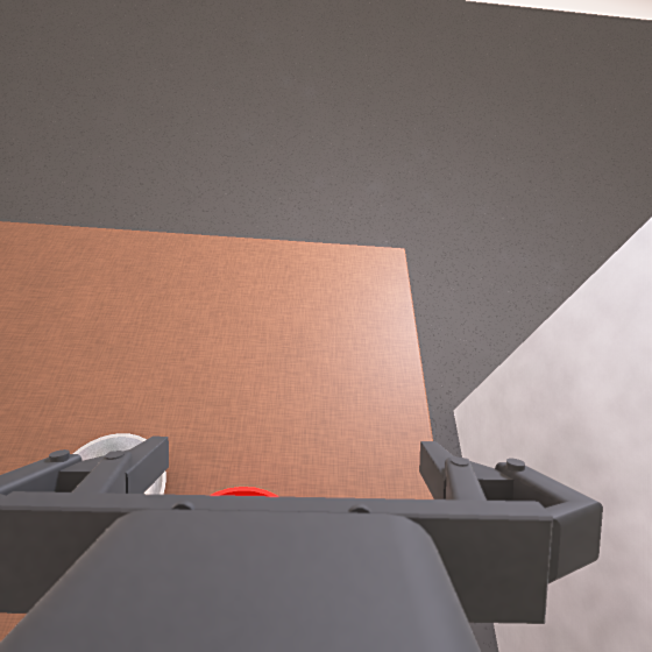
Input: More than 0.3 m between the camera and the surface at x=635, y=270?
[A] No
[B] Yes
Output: [B]
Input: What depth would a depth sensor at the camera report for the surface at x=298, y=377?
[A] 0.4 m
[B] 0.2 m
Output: [A]
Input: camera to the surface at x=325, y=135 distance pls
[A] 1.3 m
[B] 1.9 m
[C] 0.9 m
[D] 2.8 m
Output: [B]
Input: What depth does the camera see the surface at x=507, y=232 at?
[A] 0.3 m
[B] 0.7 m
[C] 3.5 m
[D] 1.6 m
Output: [D]
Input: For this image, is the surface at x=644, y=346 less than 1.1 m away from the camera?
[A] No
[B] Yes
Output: [B]
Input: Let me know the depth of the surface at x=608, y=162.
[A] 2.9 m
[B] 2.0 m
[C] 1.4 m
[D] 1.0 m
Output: [B]
